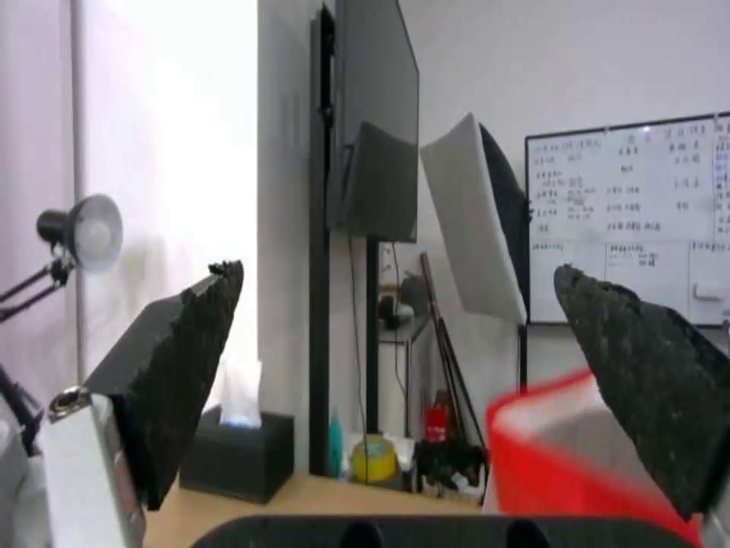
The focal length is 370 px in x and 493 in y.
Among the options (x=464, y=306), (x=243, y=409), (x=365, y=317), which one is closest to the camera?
(x=243, y=409)

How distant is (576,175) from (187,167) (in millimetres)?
2378

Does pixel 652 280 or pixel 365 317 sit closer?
pixel 365 317

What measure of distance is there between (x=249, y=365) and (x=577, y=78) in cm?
263.3

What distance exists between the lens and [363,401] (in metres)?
1.42

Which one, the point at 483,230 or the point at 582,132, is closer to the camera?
the point at 483,230

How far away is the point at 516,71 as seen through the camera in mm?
2583

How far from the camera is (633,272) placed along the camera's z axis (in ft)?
7.56

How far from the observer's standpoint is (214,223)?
2.771 feet

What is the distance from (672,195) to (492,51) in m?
1.35

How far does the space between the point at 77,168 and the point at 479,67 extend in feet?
8.19

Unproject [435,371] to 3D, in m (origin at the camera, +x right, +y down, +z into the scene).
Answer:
(0.530, 0.577, 2.853)

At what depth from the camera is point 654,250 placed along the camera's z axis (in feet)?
7.46

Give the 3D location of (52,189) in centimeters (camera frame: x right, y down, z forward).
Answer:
(-84.4, -16.4, 97.2)

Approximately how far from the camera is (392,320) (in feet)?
6.71

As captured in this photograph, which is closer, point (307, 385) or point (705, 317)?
point (307, 385)

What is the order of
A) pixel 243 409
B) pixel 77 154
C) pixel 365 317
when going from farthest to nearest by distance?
1. pixel 365 317
2. pixel 77 154
3. pixel 243 409

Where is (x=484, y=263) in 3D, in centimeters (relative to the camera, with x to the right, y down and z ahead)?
(52.8, -2.7, 166.0)

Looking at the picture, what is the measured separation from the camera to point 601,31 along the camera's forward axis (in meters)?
2.41

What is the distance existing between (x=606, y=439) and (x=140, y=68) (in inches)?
41.80

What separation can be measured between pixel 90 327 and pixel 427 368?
2200mm

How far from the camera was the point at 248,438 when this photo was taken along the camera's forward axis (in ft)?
2.36

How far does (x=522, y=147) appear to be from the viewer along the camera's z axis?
2585mm
